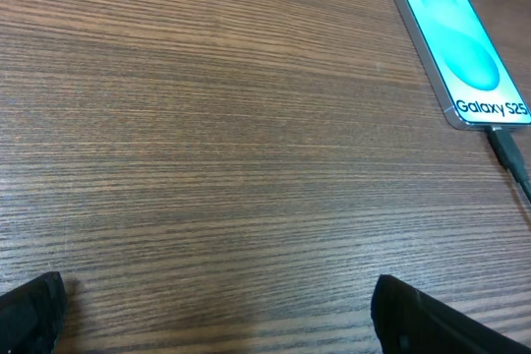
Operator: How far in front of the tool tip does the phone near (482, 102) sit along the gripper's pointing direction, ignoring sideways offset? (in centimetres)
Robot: 12.8
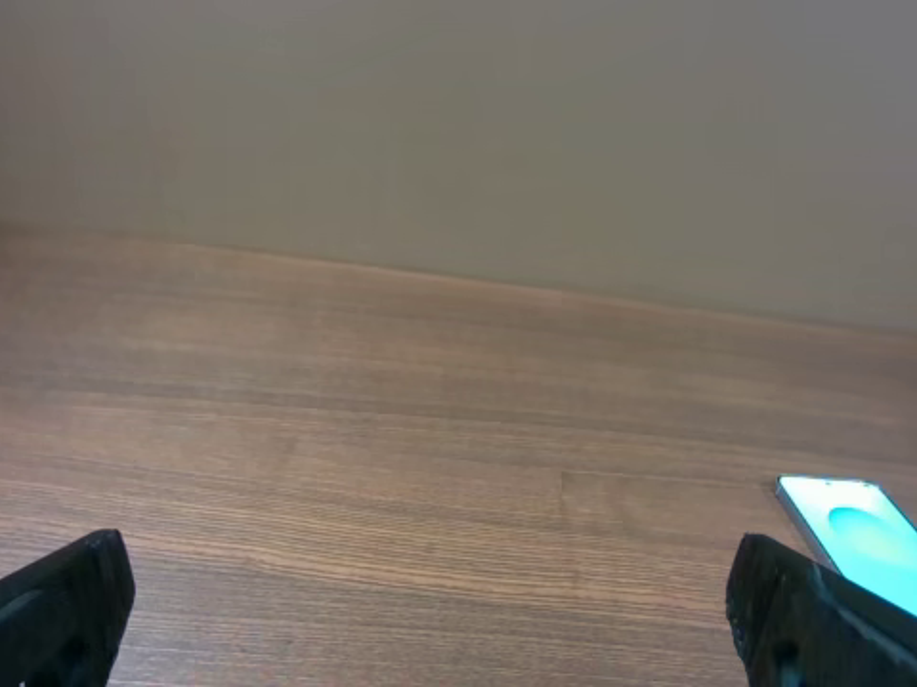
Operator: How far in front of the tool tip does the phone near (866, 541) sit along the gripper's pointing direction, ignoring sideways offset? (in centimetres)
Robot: 19.4
